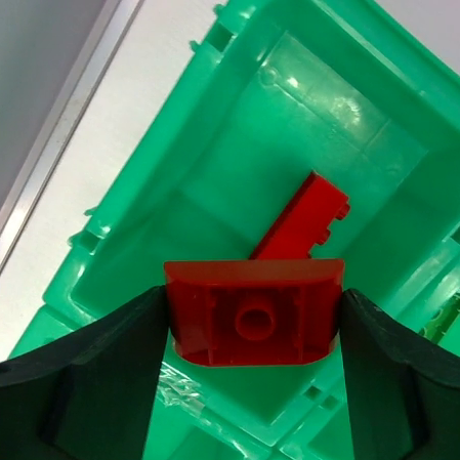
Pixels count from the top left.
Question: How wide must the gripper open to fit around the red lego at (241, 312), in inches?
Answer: 1.3 inches.

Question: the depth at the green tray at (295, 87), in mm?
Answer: 206 millimetres.

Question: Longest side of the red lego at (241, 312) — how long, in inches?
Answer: 2.1 inches.

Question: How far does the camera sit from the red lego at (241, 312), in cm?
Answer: 12.1 centimetres.

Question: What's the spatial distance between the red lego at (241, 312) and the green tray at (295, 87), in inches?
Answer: 5.3 inches.

